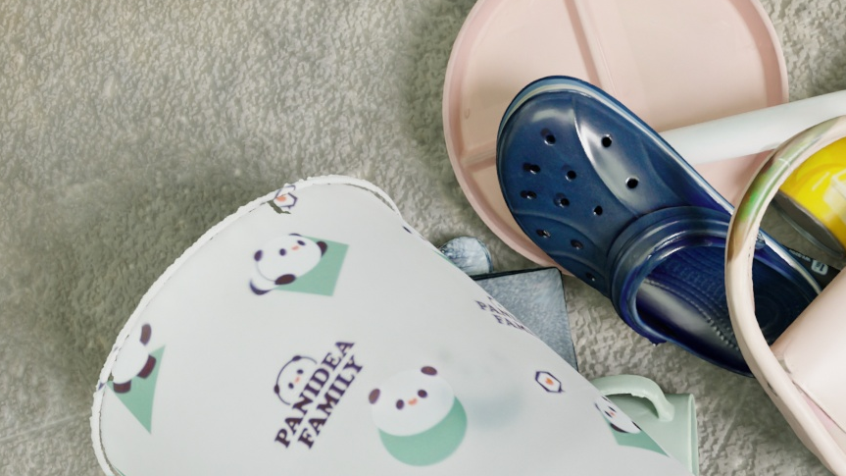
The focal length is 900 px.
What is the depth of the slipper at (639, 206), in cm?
55.2
